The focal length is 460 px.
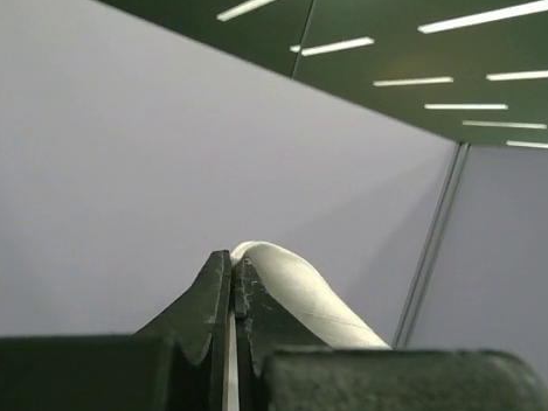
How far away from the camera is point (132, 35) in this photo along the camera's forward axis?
30.44 inches

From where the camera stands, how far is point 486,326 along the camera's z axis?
1.053 meters

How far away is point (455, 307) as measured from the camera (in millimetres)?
1125

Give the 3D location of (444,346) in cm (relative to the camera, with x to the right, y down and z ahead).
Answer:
(40.9, 33.9, 112.2)

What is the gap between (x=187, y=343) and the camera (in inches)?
2.97

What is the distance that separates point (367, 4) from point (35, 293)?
6.170 feet

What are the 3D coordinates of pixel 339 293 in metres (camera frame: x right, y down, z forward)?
(0.154, 0.210, 1.098)

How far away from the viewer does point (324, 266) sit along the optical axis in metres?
1.059

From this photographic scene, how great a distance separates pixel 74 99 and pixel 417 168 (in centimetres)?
78.8

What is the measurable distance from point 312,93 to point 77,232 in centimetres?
54.1

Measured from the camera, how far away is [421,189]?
3.759 ft

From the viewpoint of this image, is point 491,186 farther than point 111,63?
Yes

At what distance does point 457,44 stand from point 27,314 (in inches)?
81.78

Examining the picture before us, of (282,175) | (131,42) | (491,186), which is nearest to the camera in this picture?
(131,42)

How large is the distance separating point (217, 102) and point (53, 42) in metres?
0.302

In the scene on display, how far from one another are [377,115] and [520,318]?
20.95 inches

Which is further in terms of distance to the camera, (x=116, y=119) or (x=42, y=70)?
(x=116, y=119)

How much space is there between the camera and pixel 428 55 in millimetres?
2207

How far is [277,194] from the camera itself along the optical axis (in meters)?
0.965

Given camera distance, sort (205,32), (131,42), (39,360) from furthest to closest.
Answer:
(205,32) > (131,42) > (39,360)

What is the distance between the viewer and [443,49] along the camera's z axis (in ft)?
7.112

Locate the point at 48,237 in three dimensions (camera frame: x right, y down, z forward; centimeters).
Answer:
(-39.7, 5.7, 77.2)

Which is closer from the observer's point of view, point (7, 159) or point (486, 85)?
point (7, 159)
